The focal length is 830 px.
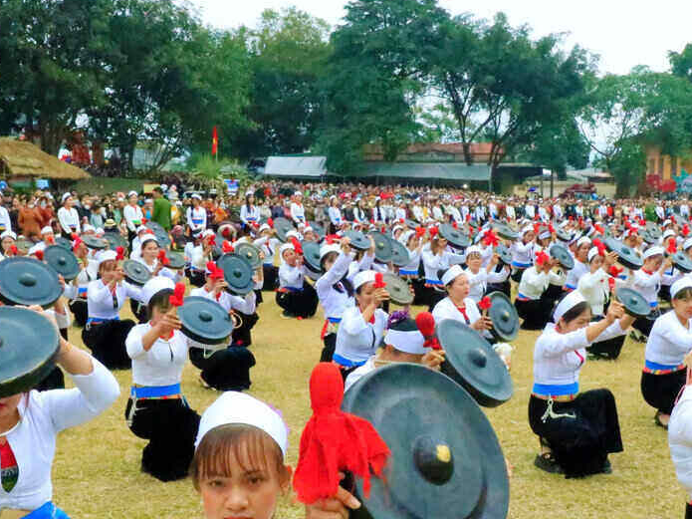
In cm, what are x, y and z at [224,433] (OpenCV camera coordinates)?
(-32, 46, 223)

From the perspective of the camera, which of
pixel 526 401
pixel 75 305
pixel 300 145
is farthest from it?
pixel 300 145

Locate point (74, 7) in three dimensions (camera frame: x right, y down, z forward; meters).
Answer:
(-12.17, -11.33, 40.05)

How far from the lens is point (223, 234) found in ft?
64.8

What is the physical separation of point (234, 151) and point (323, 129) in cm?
1516

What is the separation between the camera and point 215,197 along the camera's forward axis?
114 ft

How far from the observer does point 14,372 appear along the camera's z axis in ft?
11.1

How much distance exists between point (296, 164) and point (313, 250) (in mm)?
46753

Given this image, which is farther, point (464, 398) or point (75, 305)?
point (75, 305)

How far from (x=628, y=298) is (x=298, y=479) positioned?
28.5 feet

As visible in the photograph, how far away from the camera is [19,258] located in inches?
314

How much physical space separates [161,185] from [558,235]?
22988 mm

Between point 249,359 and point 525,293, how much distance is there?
6.25m

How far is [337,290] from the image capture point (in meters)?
11.8

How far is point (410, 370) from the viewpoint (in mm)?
2287

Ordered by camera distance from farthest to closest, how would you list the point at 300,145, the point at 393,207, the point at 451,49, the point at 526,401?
the point at 300,145, the point at 451,49, the point at 393,207, the point at 526,401

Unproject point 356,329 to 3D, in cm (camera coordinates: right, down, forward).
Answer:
(11, 67, 793)

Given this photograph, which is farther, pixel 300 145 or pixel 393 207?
pixel 300 145

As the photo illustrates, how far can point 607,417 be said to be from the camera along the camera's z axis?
742 cm

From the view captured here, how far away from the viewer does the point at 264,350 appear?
1328 cm

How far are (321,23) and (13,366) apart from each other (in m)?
75.0

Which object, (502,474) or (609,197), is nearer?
(502,474)

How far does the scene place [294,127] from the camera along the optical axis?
7017 centimetres
